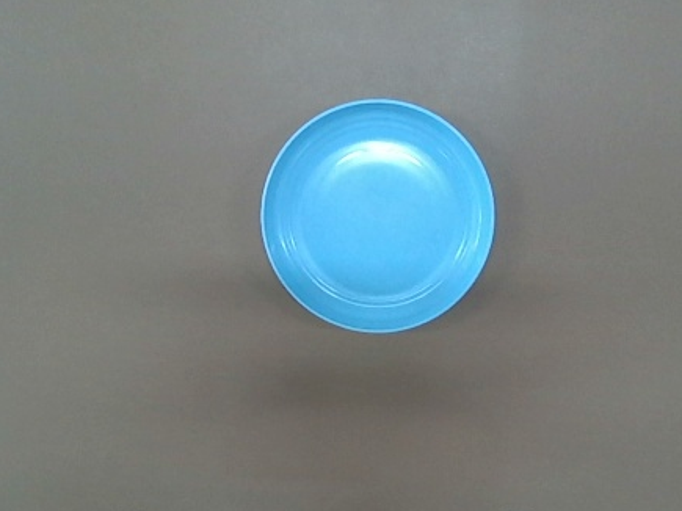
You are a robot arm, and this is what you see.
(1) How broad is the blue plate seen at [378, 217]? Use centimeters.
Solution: 19.8
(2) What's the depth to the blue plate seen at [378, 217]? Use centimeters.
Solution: 53.3
